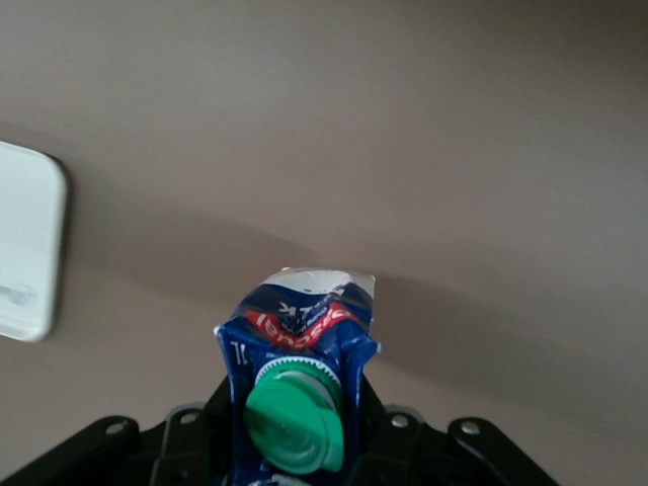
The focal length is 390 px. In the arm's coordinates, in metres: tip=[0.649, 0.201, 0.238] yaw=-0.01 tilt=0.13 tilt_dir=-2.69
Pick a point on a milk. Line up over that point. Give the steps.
Milk: pixel (304, 324)
Where the gripper would land: (300, 387)
Error right in the image ≈ 0.006 m
Error up in the image ≈ 0.033 m
Image right, in the arm's axes = (cos(yaw), sin(yaw)) = (cos(-0.01), sin(-0.01)) = (1.000, -0.010)
Image up, in the arm's axes = (-sin(yaw), cos(yaw)) = (0.010, 1.000)
Move = error right × image right + error up × image up = 0.006 × (1.000, -0.010) + 0.033 × (0.010, 1.000) = (0.006, 0.033) m
Goal = tip + move = (0.649, 0.201) + (0.006, 0.033) = (0.655, 0.234) m
Distance to move = √(0.006² + 0.033²) = 0.034 m
Lined up before the move (within 0.02 m)? 0.034 ≥ 0.02, so no
